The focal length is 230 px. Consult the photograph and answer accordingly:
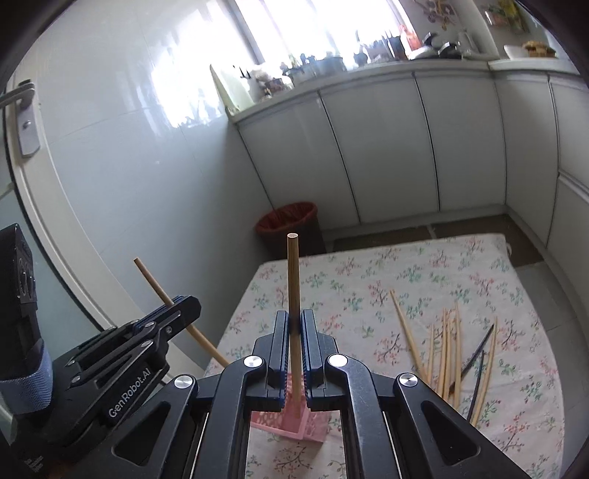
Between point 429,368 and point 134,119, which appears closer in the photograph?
point 429,368

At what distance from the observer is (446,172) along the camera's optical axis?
0.774 metres

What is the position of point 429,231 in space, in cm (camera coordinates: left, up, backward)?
(-63.9, 13.0, -94.7)

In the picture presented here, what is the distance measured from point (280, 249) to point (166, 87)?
2.469 feet

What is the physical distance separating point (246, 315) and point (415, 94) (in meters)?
0.964

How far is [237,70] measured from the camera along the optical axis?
905mm

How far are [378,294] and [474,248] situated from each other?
0.241m

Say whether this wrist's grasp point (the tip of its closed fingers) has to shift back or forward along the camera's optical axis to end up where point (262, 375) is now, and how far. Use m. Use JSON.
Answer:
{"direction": "back", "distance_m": 0.056}

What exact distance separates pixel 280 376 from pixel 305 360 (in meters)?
0.013

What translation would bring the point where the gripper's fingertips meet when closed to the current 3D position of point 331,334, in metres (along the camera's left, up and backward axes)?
(-0.057, -0.089, -0.232)

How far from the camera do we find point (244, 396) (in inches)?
2.48

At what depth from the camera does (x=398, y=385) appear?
63 mm

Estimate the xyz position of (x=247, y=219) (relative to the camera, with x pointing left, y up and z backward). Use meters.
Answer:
(0.197, 0.159, -0.896)

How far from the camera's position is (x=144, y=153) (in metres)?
0.464

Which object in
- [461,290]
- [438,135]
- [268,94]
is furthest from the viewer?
[268,94]

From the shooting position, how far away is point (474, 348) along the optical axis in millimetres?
232

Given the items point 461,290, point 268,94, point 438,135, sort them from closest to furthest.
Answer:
point 461,290 < point 438,135 < point 268,94

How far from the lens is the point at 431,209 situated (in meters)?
0.904

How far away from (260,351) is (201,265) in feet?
2.018

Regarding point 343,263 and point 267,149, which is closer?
point 343,263

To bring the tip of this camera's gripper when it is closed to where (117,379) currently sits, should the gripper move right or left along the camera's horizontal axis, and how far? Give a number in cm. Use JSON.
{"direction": "left", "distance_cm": 7.4}

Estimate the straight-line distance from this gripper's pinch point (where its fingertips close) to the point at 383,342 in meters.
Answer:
0.245

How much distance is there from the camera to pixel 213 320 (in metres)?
0.649

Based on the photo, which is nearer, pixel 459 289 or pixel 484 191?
pixel 459 289

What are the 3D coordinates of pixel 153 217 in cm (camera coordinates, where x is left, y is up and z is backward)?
(36.7, 10.7, -49.5)

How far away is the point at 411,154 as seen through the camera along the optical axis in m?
0.780

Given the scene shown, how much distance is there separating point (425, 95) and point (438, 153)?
25.2cm
